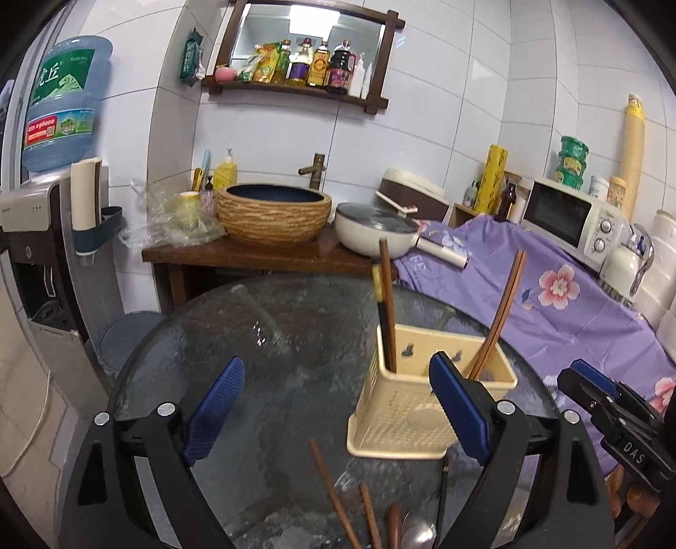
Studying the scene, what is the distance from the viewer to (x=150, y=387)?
0.895 feet

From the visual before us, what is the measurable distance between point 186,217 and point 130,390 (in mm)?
574

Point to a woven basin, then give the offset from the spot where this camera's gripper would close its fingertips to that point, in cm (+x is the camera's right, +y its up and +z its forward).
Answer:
[274,213], offset (-17.1, 22.5, 54.2)

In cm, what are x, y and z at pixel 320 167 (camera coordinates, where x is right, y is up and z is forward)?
(-6.9, 45.9, 95.1)

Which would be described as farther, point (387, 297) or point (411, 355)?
point (411, 355)

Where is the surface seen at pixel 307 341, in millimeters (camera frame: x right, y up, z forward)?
(-53, -99, 442)

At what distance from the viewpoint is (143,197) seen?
577 mm

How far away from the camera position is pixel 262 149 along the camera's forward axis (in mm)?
943

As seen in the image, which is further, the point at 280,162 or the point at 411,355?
the point at 280,162

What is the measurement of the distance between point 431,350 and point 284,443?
0.667 feet

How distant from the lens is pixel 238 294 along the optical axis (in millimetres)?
524

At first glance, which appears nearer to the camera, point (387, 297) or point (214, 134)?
point (387, 297)

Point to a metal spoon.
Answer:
[418,534]

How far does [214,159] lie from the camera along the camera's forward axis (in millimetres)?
914

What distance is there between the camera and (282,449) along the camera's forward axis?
256mm

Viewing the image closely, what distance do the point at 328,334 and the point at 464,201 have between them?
1.152 m

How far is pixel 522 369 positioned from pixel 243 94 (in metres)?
1.302

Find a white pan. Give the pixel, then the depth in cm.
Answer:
[376,230], 74.0 cm

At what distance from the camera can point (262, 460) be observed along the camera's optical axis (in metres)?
0.236

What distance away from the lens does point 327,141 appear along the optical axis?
980 mm

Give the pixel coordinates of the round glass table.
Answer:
(274, 359)

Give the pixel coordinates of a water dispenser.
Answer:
[42,220]

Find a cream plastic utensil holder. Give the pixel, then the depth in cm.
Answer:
[406,414], 21.5 cm
